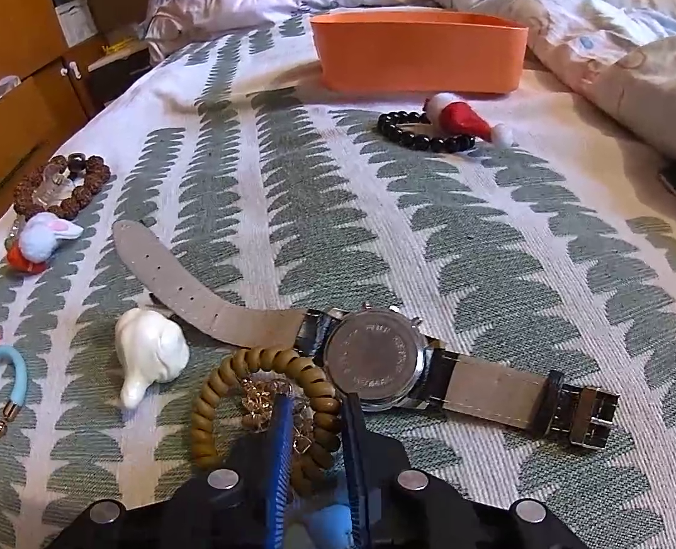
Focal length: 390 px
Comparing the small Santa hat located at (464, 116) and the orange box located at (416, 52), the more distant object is the orange box.
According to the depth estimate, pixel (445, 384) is 0.124 m from the camera.
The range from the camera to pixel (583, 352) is 0.125 m.
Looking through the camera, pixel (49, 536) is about 0.102 m away.
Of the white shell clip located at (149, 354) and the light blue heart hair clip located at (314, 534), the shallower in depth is the light blue heart hair clip.
